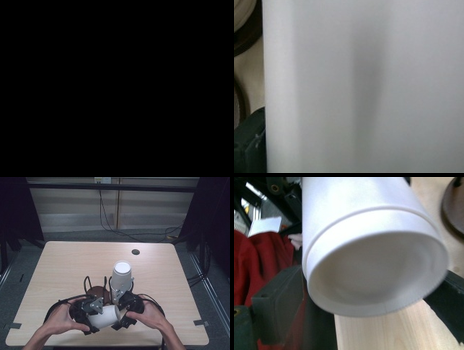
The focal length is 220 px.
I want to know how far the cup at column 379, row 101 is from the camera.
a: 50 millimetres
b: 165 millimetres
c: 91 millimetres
a
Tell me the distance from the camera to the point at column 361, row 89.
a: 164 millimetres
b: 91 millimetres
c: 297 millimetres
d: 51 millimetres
d
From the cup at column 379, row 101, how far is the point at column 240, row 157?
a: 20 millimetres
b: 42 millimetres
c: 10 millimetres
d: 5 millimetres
b
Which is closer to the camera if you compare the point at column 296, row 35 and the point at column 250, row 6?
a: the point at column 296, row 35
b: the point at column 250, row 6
a
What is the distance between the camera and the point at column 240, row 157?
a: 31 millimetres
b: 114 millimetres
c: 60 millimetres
c
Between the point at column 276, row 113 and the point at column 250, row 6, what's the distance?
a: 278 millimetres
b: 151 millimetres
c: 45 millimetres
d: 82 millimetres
b
